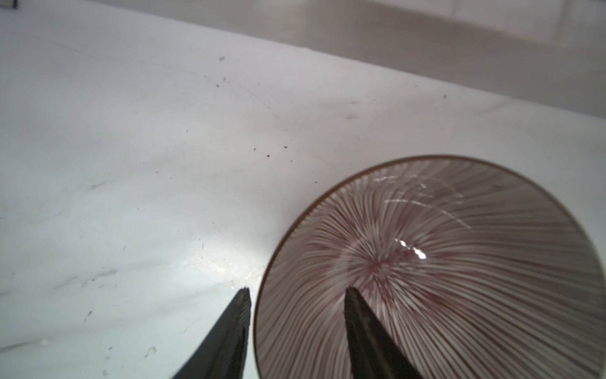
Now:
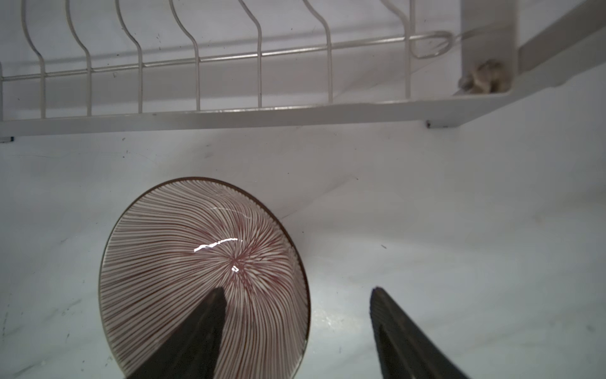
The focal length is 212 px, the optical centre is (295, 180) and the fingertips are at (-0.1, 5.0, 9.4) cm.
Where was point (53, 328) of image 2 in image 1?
[67, 300]
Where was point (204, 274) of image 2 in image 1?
[333, 276]
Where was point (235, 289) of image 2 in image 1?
[369, 299]
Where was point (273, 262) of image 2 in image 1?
[436, 278]
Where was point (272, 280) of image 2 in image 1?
[430, 299]
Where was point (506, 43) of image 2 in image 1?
out of view
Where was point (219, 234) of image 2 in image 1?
[366, 229]
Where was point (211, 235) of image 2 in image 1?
[356, 228]
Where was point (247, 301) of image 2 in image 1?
[385, 315]
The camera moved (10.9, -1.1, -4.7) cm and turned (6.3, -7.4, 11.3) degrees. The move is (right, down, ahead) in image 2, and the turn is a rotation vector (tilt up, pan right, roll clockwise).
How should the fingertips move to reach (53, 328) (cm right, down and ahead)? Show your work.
In image 1: (67, 300)
Lens distortion: small
Without the rotation = (67, 300) rotated by (-6.3, 7.4, -11.3) degrees = (132, 356)
Parallax in x = 132 − 53 = 79 px
Pixels from centre = 132 − 295 = -163 px
Depth = (focal length × move right − pixels from centre × move ahead) / parallax = (212 × 10.9 − (-163) × (-4.7)) / 79 = (2310.8 − 766.1) / 79 = 1544.7 / 79 = 19.6 cm
Right of the camera ≈ -22.3 cm
Down from the camera ≈ 13.0 cm
Offset = (right, down, depth) − fingertips = (-22.3, 13.0, 19.6) − (-0.1, 5.0, 9.4) = (-22.2, 8.0, 10.2) cm
Would the fingertips close on that exact spot? no
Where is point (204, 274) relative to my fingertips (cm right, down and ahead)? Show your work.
In image 1: (333, 276)
Lens distortion: small
Without the rotation = (333, 276) rotated by (-6.3, 7.4, -11.3) degrees = (388, 297)
Parallax in x = 388 − 204 = 184 px
Pixels from centre = 388 − 295 = 93 px
Depth = (focal length × move right − pixels from centre × move ahead) / parallax = (212 × 10.9 − 93 × (-4.7)) / 184 = (2310.8 − (-437.1)) / 184 = 2747.9 / 184 = 14.9 cm
Right of the camera ≈ -6.4 cm
Down from the camera ≈ 6.2 cm
Offset = (right, down, depth) − fingertips = (-6.4, 6.2, 14.9) − (-0.1, 5.0, 9.4) = (-6.3, 1.2, 5.5) cm
Would the fingertips close on that exact spot? no
